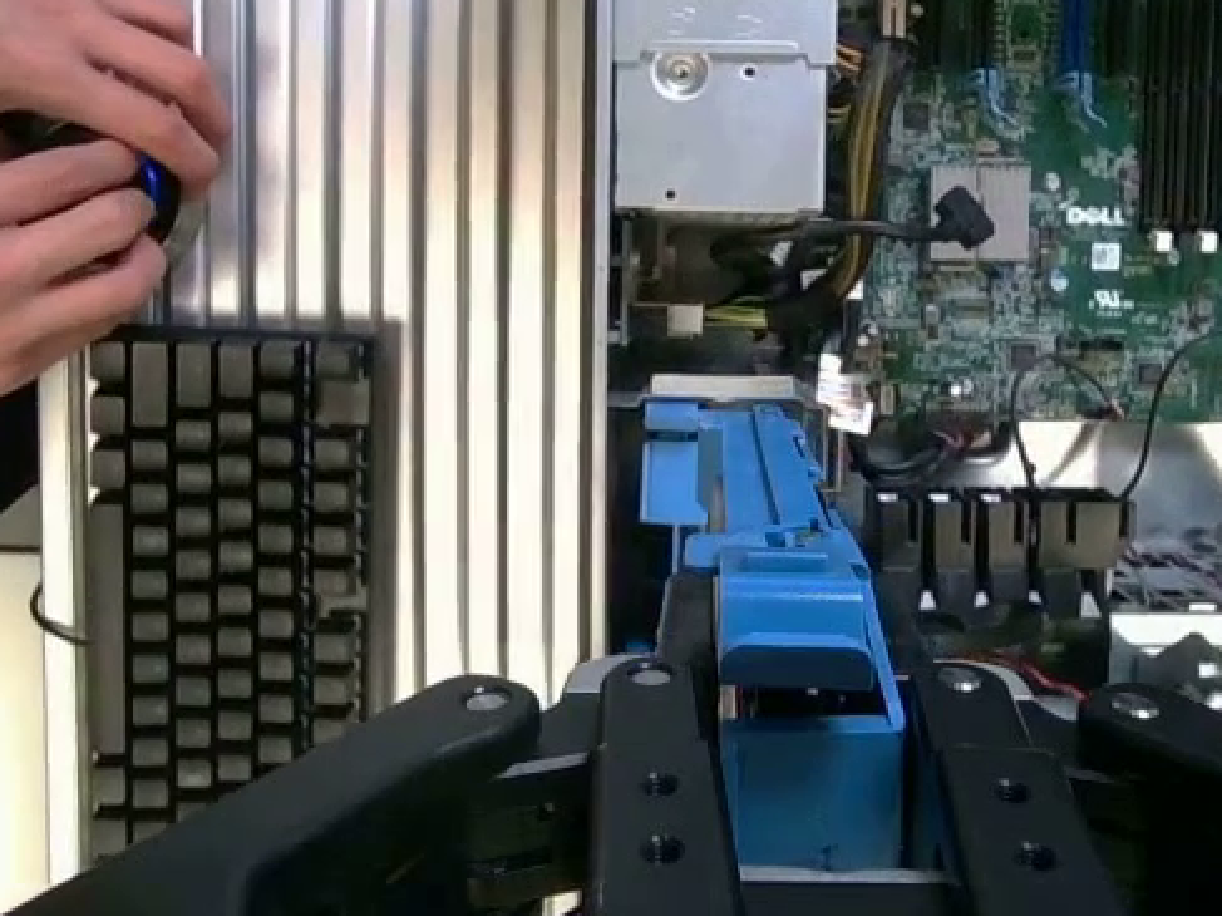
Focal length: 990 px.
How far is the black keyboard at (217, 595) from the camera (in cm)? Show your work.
Real size ~ 12.4 cm
Endpoints: (87, 592), (368, 599)
Size in pixels = sqrt((368 - 87)**2 + (599 - 592)**2) = 281 px
Depth = focal length * real size / size in pixels = 990 * 12.4 / 281 = 43.7 cm
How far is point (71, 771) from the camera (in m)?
0.478
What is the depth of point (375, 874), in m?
0.087
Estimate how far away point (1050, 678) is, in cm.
37.4
